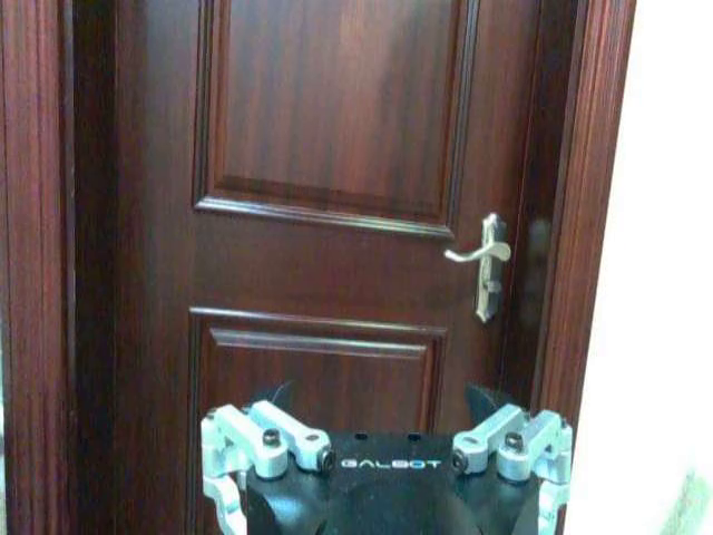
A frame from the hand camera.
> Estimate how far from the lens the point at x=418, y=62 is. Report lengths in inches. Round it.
25 in
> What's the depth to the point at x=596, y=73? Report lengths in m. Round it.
0.55 m
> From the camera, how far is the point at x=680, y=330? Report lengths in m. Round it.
0.64 m
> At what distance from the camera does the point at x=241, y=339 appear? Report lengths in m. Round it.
0.64 m
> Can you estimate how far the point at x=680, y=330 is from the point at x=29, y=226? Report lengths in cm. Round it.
102 cm
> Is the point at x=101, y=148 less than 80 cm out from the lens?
yes
